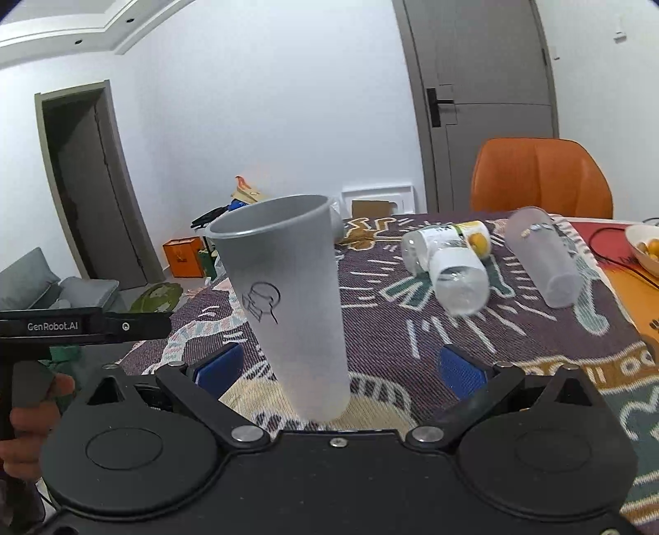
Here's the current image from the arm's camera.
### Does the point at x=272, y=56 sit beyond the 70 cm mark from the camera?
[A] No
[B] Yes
[B]

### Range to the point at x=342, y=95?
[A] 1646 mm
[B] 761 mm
[A]

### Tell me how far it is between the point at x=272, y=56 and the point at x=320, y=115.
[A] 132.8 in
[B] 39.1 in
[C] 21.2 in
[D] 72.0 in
[C]

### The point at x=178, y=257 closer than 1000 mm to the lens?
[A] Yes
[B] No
[B]

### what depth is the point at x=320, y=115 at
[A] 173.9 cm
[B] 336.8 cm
[A]

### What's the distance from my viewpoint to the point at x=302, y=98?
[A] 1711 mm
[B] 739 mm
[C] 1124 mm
[A]

